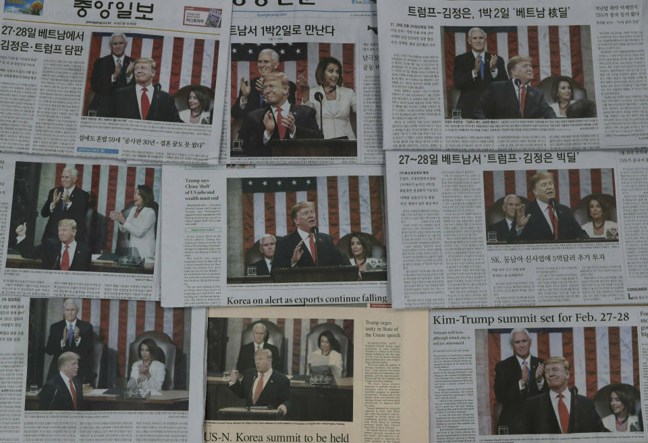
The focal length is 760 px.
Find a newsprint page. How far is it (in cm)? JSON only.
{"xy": [275, 236], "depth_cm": 108.9}
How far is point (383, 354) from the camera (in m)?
1.077
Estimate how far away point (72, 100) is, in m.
1.076
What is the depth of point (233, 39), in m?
1.104
